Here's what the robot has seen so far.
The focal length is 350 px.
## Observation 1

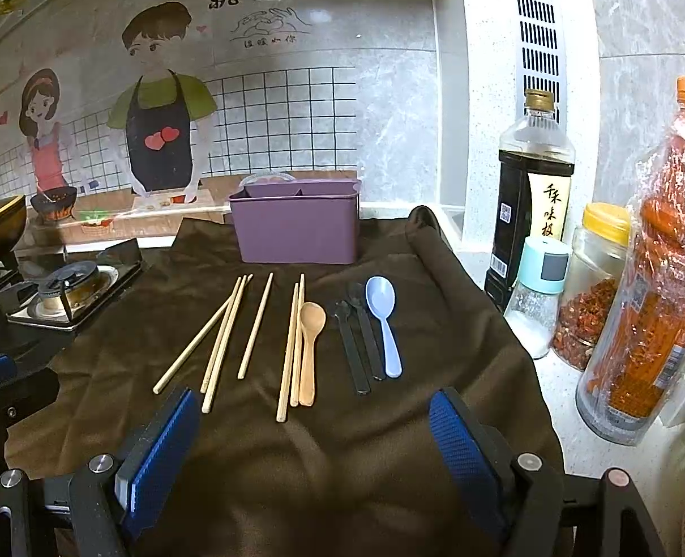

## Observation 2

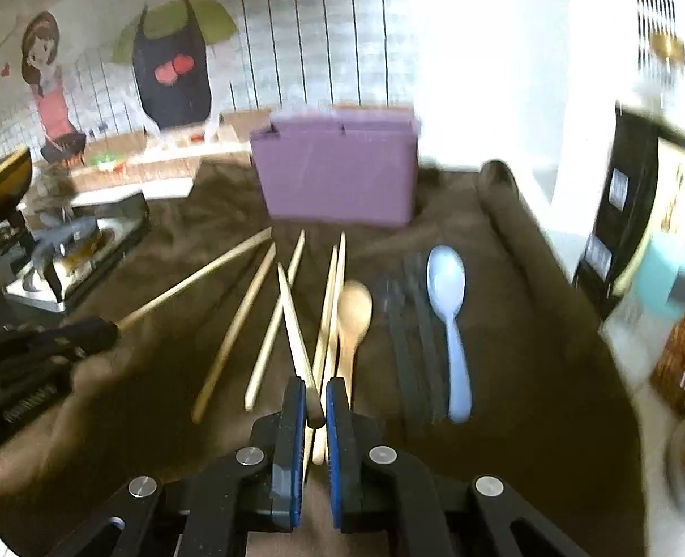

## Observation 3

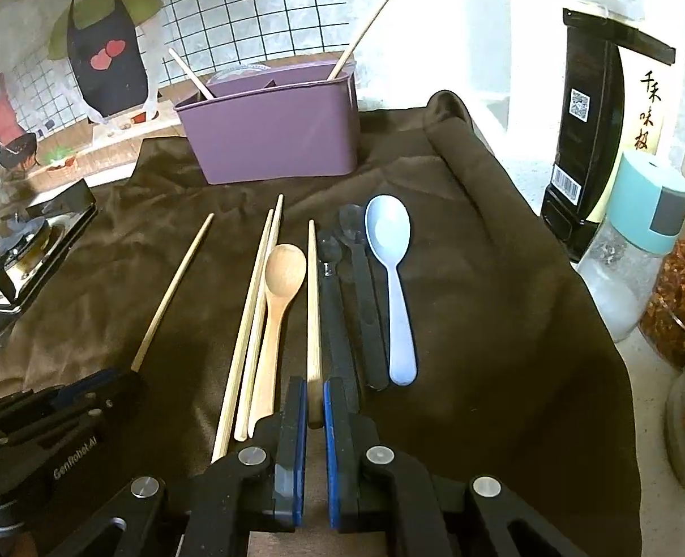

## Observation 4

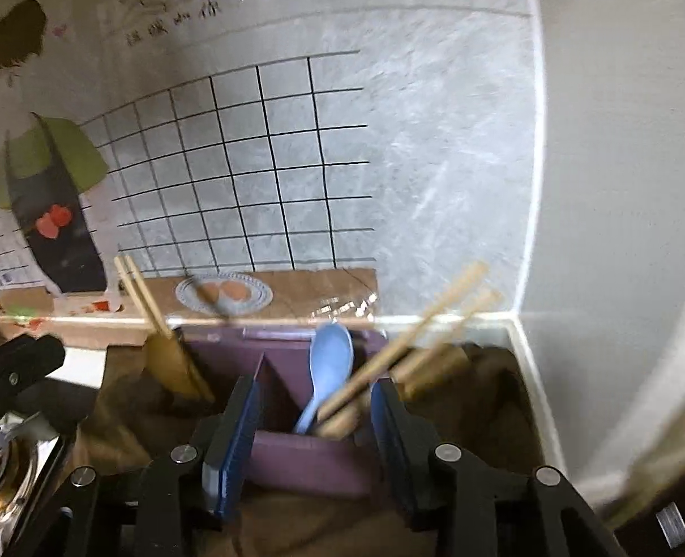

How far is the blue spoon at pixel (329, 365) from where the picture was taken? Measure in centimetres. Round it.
24
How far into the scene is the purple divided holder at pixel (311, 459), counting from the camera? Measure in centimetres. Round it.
20
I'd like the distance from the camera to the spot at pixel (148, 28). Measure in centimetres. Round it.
21
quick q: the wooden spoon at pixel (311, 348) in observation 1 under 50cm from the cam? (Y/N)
Y
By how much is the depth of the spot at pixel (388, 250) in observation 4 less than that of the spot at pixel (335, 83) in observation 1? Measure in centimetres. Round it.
22
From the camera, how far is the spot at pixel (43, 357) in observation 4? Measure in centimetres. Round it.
12
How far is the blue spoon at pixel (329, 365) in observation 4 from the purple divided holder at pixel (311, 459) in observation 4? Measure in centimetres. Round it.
7
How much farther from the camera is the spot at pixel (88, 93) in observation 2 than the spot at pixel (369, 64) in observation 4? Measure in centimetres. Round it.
27
